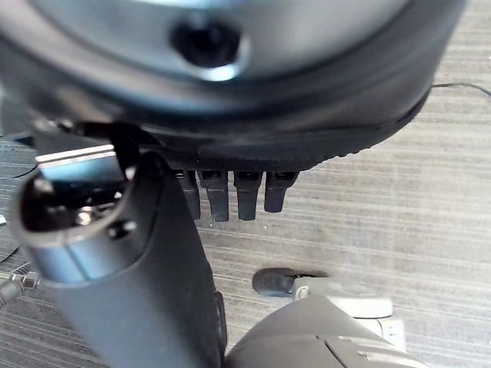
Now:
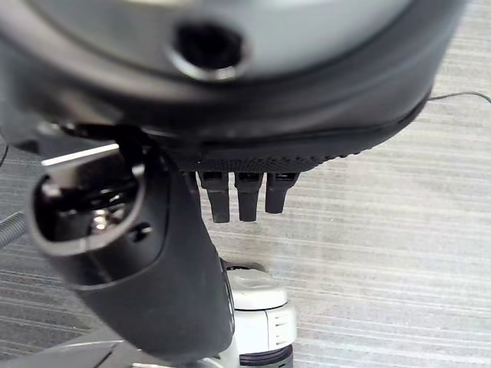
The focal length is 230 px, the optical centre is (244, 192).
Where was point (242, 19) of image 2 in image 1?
moved
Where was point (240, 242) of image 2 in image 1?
[304, 249]
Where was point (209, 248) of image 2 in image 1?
on the gripper
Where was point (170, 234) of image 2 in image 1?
on the gripper
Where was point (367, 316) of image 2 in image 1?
[446, 333]
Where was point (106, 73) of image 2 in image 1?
moved
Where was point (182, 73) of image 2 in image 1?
moved
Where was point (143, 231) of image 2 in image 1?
on the gripper
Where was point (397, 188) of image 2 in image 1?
[477, 196]
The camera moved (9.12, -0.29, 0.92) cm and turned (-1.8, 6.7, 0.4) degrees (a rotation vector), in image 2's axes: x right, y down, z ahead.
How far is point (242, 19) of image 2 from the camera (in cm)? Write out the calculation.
In image 1: it moved, so can't triangulate
Depth ≈ 4.5 cm
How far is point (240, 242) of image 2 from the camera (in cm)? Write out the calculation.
In image 1: (304, 249)
Lens distortion: small
Without the rotation = (304, 249) rotated by (1.8, -6.7, -0.4) degrees = (276, 240)
Parallax in x = 276 - 240 = 36 px
Pixels from centre = 276 - 244 = 32 px
Depth = (focal length · move right - pixels from centre · move ahead) / parallax = (230 · 9.12 - 32 · 0.92) / 36 = (2097.6 - 29.44) / 36 = 2068.16 / 36 = 57.4 cm
